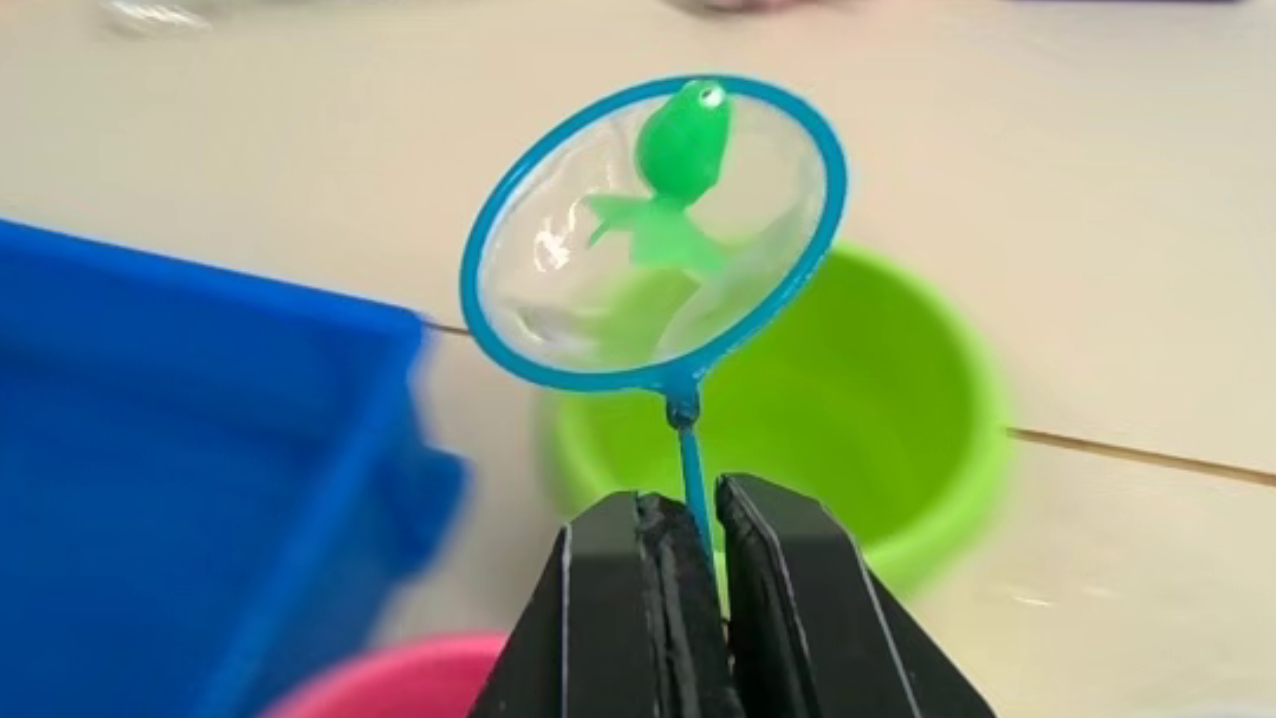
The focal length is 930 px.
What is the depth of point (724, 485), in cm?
8.6
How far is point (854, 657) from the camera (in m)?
0.064
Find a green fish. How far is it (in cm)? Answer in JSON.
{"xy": [684, 138], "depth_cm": 16.7}
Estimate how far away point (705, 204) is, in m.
0.170
